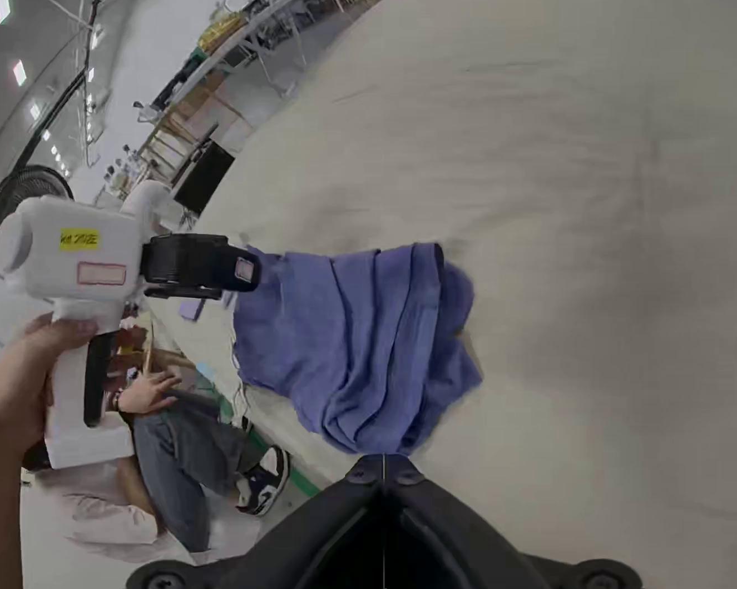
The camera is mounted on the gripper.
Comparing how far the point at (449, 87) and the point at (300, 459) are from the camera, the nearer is the point at (300, 459).
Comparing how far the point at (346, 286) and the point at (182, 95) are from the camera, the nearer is the point at (346, 286).
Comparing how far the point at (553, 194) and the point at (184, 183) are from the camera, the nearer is the point at (553, 194).
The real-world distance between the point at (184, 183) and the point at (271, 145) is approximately 108.6 centimetres.
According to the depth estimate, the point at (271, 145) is 65.6 centimetres from the camera.
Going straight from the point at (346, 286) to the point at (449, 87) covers 34.9 centimetres.
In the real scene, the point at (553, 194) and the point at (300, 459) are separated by 34.2 centimetres, point to point.
